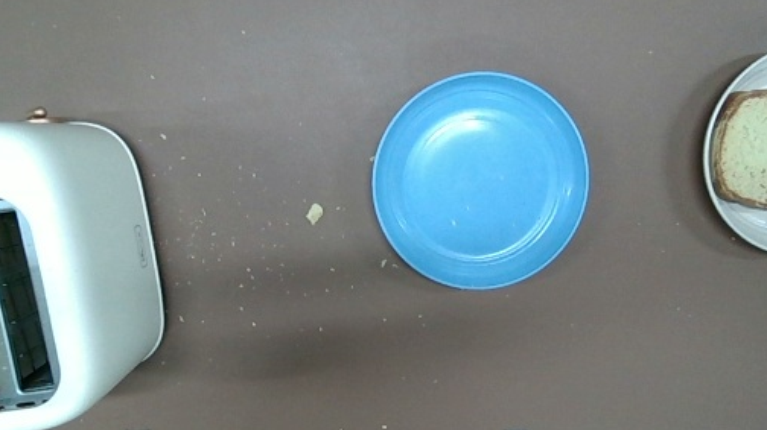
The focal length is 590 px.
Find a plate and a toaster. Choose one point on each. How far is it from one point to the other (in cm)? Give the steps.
Plate: pixel (481, 161), depth ~ 54.7 cm
Toaster: pixel (38, 195), depth ~ 39.4 cm
Difference across the image ~ 32.9 cm
Depth difference = 54.7 - 39.4 = 15.3 cm
Distance = sqrt(difference across the image**2 + depth difference**2) = sqrt(32.9**2 + 15.3**2) = 36.3 cm
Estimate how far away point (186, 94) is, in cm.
54.3
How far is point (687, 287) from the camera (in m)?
0.578
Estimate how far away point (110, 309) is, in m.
0.443
